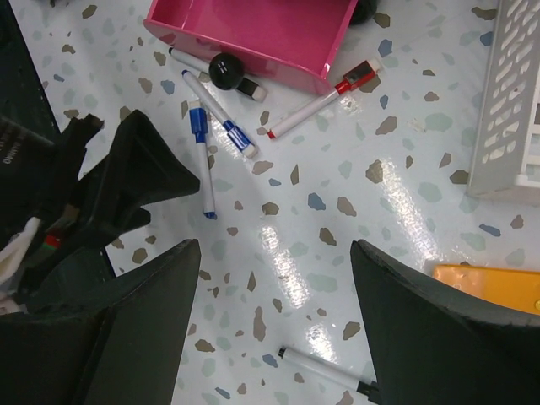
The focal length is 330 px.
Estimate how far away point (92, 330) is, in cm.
6.4
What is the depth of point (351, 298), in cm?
28.5
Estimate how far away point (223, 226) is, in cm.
31.5
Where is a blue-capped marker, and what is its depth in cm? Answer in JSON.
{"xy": [234, 134], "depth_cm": 30.2}
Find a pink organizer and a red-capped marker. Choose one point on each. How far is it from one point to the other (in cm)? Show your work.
Pink organizer: pixel (285, 41), depth ≈ 29.2 cm
Red-capped marker: pixel (366, 71), depth ≈ 27.6 cm
Gap in the image plane ≈ 7.5 cm
Depth gap = 29.2 - 27.6 = 1.6 cm
Total distance = √(gap in the image plane² + depth gap²) = √(7.5² + 1.6²) = 7.7 cm
